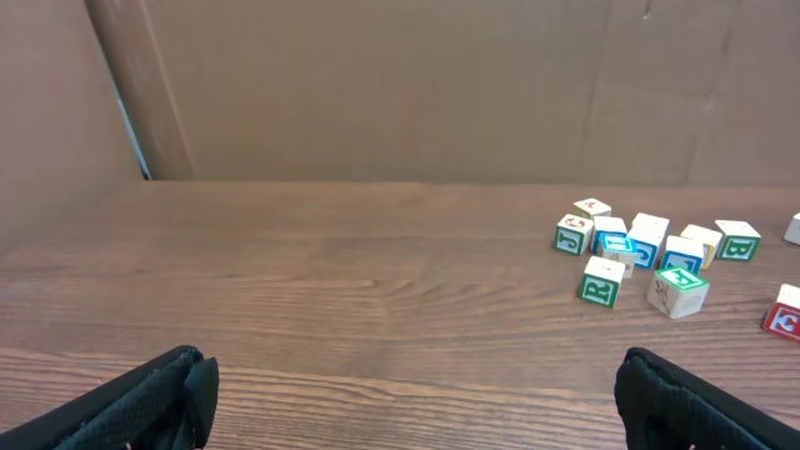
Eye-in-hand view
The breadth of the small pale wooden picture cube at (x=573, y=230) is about 33 mm.
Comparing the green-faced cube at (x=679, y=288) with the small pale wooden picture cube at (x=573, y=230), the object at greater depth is the small pale wooden picture cube.
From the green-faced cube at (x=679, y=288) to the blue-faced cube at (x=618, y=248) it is 65 mm.
